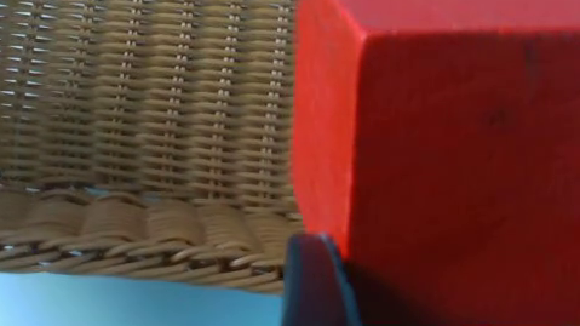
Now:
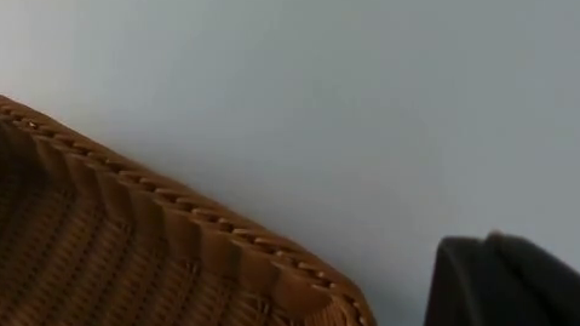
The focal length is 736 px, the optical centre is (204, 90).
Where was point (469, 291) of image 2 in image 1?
on the gripper
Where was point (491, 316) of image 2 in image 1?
on the gripper
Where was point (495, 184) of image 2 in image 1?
out of view
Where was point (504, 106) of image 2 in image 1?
out of view
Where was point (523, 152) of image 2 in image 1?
out of view
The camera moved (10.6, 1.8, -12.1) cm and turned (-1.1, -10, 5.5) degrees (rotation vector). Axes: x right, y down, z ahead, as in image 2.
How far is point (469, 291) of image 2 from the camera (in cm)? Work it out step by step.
Same point in image 1: it moves with the camera, so can't triangulate
Estimated depth: about 10.0 cm
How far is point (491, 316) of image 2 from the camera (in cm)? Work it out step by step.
Same point in image 1: it moves with the camera, so can't triangulate
Estimated depth: about 9.2 cm
